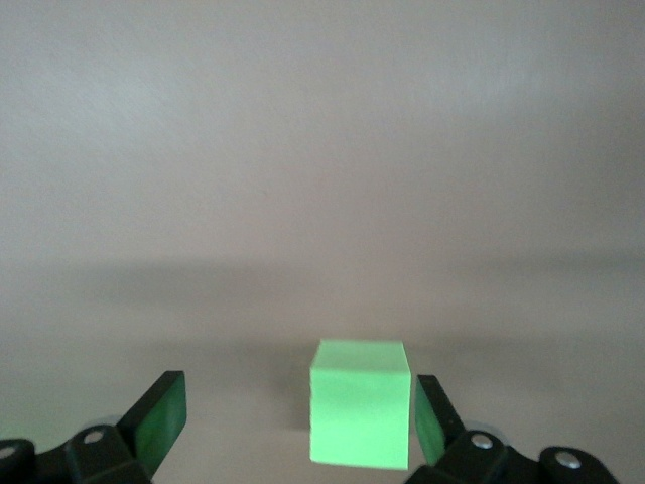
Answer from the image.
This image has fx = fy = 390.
the green block at (x=361, y=378) sideways correction (metres): right 0.031
forward reach from the gripper tips to the green block at (x=361, y=378) (metres): 0.061
